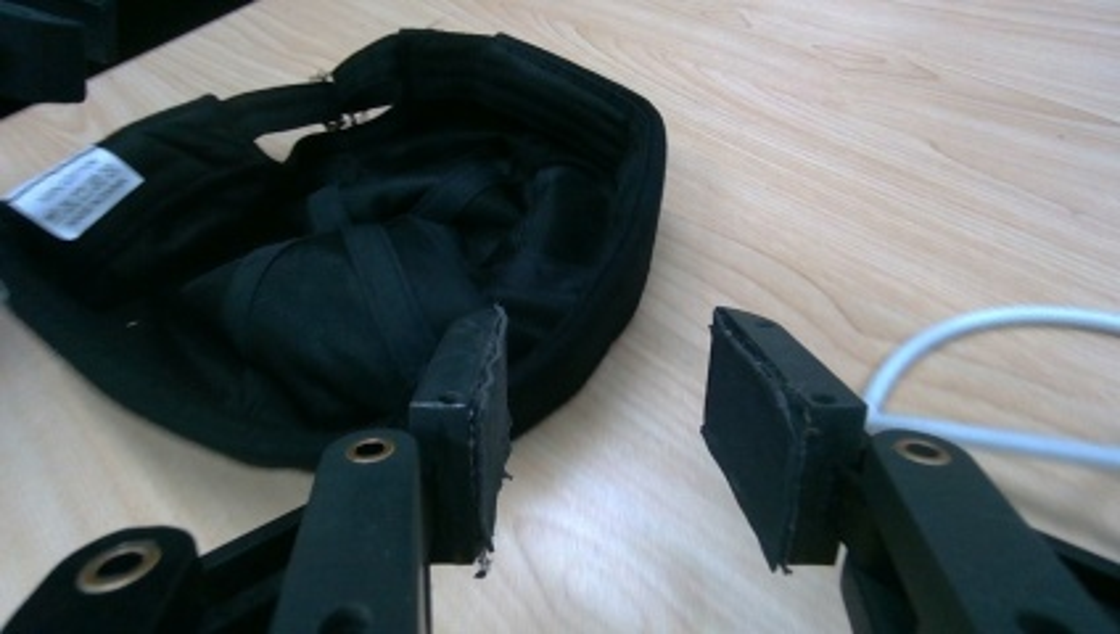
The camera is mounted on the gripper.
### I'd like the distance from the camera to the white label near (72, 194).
18.1 cm

